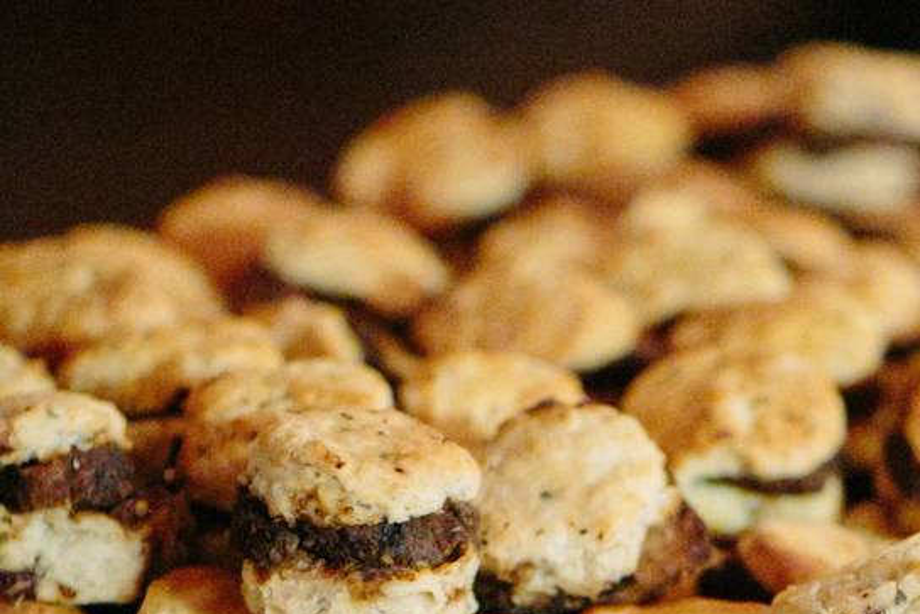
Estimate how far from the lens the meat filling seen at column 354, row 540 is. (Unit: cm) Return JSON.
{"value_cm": 53.6}
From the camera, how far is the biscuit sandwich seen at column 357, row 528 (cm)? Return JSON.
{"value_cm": 53.7}
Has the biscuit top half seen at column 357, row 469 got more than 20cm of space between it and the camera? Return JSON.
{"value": true}
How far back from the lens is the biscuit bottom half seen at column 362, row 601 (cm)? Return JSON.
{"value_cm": 53.8}
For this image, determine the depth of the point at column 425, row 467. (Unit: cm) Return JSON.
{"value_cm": 54.2}
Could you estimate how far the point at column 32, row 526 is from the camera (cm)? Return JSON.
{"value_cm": 55.9}
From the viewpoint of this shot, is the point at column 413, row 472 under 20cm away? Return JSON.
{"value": false}
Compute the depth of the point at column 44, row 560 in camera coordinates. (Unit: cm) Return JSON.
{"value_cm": 56.4}
